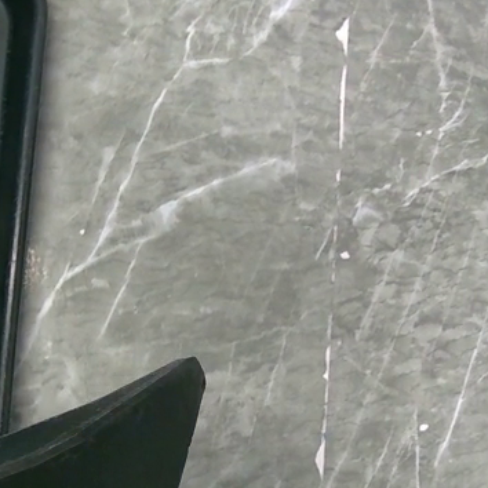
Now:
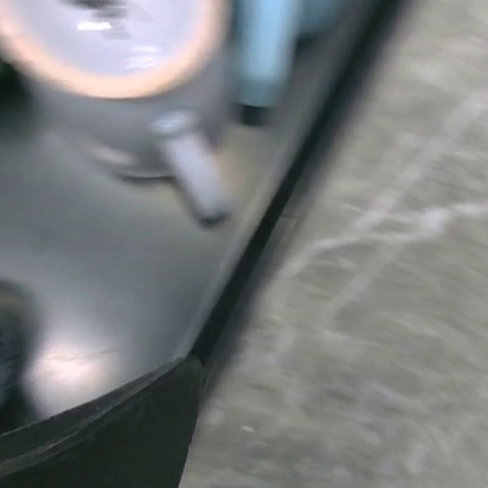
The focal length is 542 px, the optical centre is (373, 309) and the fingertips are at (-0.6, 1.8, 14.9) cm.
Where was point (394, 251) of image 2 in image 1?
[140, 255]
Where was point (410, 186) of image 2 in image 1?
[129, 193]
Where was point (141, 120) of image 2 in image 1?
out of view
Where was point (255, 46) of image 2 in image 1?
out of view
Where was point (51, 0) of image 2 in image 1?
out of view
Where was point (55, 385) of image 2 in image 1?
out of view
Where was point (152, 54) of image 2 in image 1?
out of view
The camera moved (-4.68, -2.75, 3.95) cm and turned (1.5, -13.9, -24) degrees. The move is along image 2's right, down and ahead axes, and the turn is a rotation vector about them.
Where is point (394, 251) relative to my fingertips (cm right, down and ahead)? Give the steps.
In image 1: (140, 255)
Lens distortion: small
With the camera's turn undone = (140, 255) rotated by (-1.5, 13.9, 24) degrees = (316, 214)
Parallax in x = 316 − 394 = -78 px
Pixels from centre = 316 − 373 = -57 px
Depth = (focal length × move right − pixels from centre × move ahead) / parallax = (542 × (-4.68) − (-57) × 3.95) / (-78) = (-2536.56 − (-225.15)) / (-78) = -2311.41 / (-78) = 29.6 cm
Right of the camera = (x − centre x) × depth / focal length = (394 − 373) × 29.6 / 542 = 1.1 cm
Down from the camera = (y − centre y) × depth / focal length = (251 − 309) × 29.6 / 542 = -3.2 cm
Offset = (right, down, depth) − fingertips = (1.1, -3.2, 29.6) − (-0.6, 1.8, 14.9) = (1.7, -5.0, 14.7) cm
Would closing now pinch that exact spot? no
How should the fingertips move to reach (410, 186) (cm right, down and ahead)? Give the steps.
In image 1: (129, 193)
Lens distortion: small
With the camera's turn undone = (129, 193) rotated by (-1.5, 13.9, 24) degrees = (331, 157)
Parallax in x = 331 − 410 = -79 px
Pixels from centre = 331 − 373 = -42 px
Depth = (focal length × move right − pixels from centre × move ahead) / parallax = (542 × (-4.68) − (-42) × 3.95) / (-79) = (-2536.56 − (-165.9)) / (-79) = -2370.66 / (-79) = 30.0 cm
Right of the camera = (x − centre x) × depth / focal length = (410 − 373) × 30.0 / 542 = 2.0 cm
Down from the camera = (y − centre y) × depth / focal length = (186 − 309) × 30.0 / 542 = -6.8 cm
Offset = (right, down, depth) − fingertips = (2.0, -6.8, 30.0) − (-0.6, 1.8, 14.9) = (2.6, -8.6, 15.1) cm
Would closing now pinch that exact spot? no
